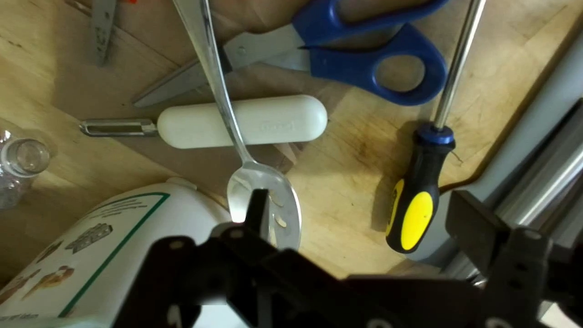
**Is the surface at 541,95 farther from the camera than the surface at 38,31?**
no

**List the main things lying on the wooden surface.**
scissors, slotted spoon, peeler, screwdriver, white container, clear bottle

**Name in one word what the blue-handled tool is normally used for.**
cutting

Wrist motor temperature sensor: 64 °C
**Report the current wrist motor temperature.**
The wrist motor temperature is 64 °C.

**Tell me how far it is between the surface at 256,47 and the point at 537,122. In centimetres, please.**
16.1

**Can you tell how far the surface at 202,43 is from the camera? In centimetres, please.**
18.4

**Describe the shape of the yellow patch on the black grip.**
an elongated oval

